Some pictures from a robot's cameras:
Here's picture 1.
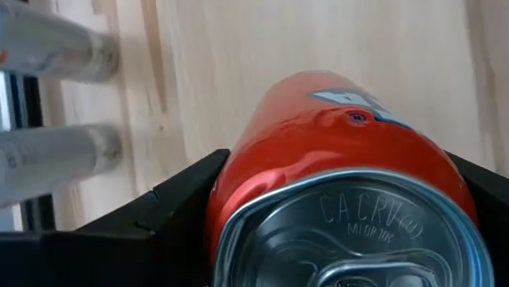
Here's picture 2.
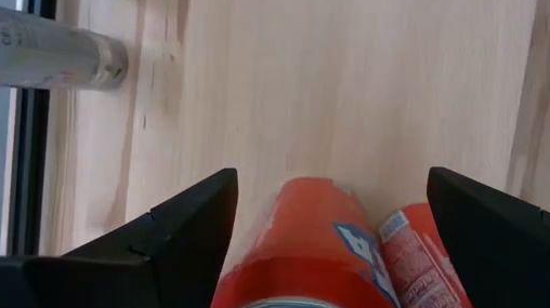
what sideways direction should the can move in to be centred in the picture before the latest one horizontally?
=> Right
